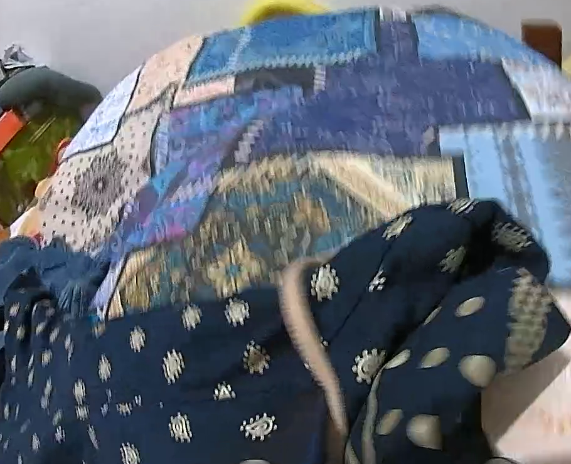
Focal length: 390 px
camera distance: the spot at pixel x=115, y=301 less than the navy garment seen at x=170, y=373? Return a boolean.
false
